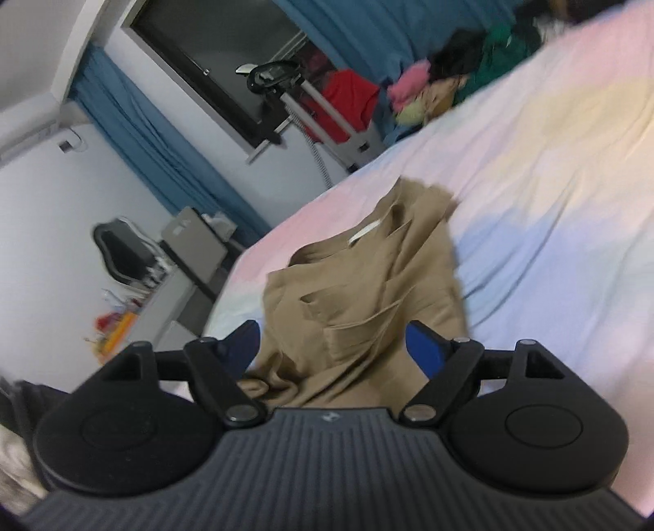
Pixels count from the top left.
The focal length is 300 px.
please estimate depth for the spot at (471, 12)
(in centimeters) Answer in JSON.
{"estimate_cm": 104.1}
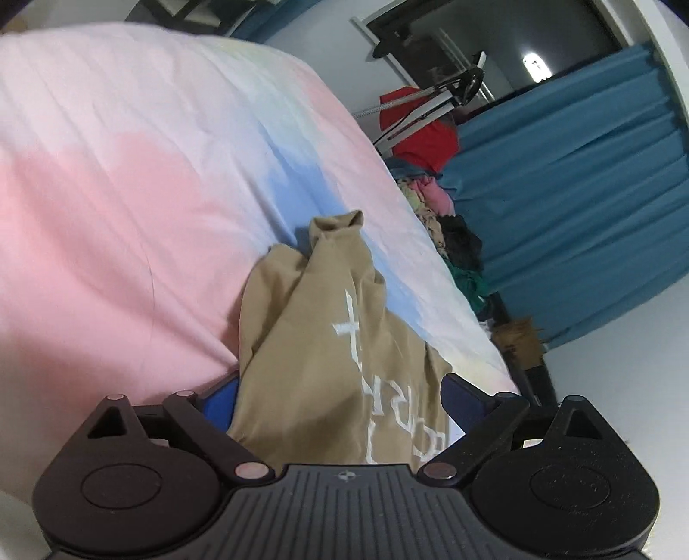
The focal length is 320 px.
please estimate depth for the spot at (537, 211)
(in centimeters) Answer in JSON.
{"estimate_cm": 156.4}
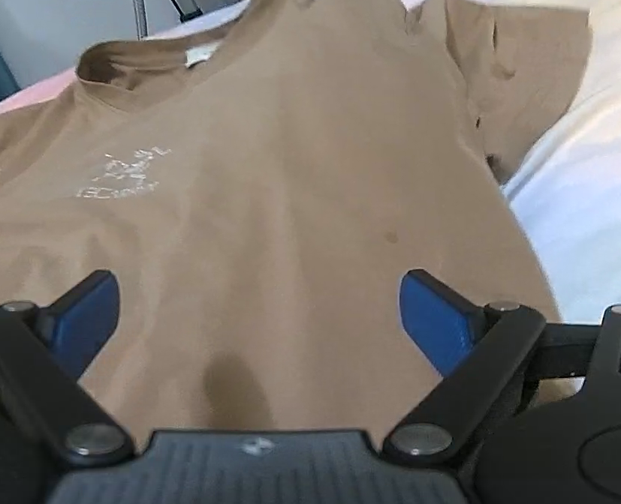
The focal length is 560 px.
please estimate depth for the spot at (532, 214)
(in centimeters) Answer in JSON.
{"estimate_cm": 22.6}
